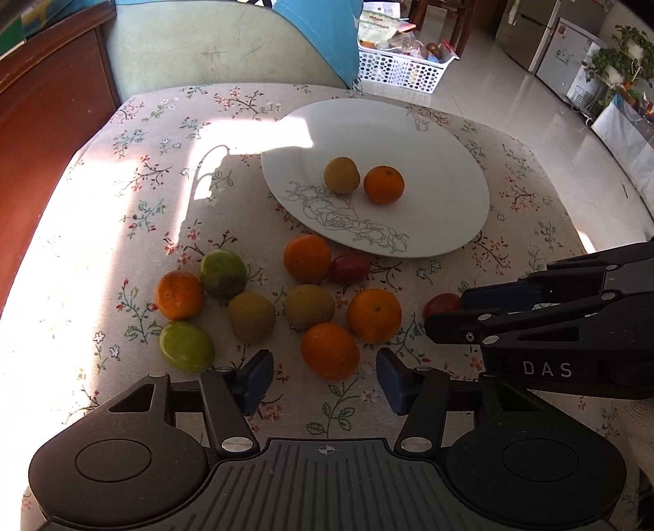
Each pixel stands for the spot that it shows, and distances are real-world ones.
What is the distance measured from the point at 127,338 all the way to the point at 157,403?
124 millimetres

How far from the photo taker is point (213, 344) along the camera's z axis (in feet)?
0.567

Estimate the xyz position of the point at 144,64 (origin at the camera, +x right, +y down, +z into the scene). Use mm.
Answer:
(-234, -279, 262)

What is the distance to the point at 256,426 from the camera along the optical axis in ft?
0.502

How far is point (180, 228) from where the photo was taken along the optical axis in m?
0.210

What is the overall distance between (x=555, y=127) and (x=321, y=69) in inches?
70.48

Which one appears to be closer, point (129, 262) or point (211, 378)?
point (211, 378)

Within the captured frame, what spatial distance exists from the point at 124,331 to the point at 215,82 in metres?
0.316

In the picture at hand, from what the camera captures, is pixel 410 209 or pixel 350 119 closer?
pixel 410 209

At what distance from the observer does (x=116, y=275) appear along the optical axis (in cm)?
18.6

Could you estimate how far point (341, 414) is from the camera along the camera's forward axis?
161mm

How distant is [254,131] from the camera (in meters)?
0.267

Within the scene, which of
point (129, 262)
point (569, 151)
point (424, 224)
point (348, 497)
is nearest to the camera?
point (348, 497)

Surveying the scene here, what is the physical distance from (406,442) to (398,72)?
130.0cm

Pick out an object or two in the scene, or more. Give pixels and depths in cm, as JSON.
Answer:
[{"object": "pale cushion", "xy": [204, 44], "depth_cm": 25.6}, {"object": "brown kiwi-like fruit", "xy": [341, 175], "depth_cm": 21.5}, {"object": "white perforated basket", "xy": [401, 68], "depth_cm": 96.2}, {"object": "red tomato", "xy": [349, 268], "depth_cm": 19.3}, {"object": "white plate", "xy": [429, 135], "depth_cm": 28.1}, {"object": "orange", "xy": [383, 185], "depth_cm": 21.7}]

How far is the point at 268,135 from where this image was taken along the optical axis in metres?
0.246

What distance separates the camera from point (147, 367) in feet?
0.524

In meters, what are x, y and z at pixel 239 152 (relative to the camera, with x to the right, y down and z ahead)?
(-0.080, -0.118, 0.251)
